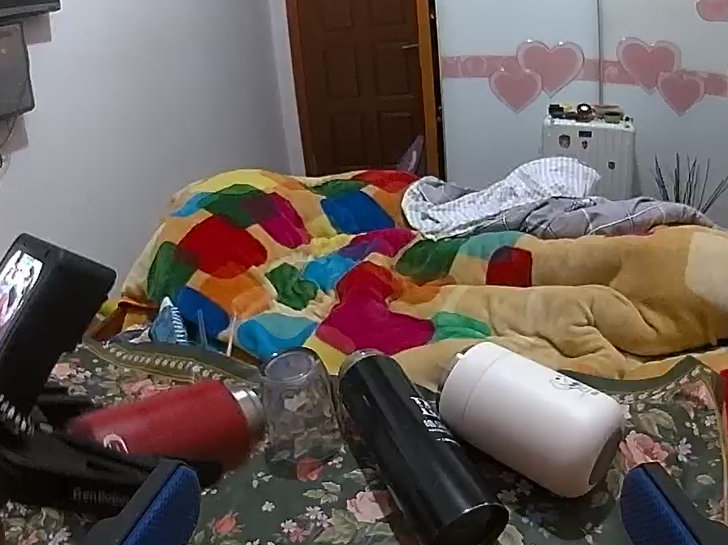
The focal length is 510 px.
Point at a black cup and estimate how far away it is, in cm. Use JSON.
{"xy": [422, 456], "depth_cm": 34.7}
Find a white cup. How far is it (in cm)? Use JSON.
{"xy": [528, 416], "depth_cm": 35.2}
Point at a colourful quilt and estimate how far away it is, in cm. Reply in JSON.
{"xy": [379, 277], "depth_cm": 84.6}
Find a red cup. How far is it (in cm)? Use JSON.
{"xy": [160, 428], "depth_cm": 27.2}
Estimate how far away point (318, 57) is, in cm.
263.9
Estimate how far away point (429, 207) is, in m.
1.125
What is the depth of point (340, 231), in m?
1.096
